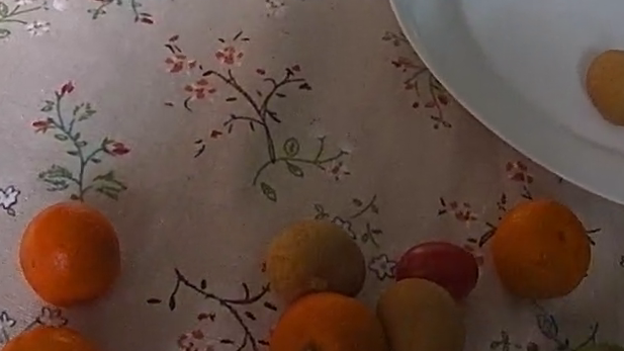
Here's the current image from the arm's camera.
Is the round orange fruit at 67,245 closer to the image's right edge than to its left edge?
No

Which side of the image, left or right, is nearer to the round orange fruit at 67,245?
Left

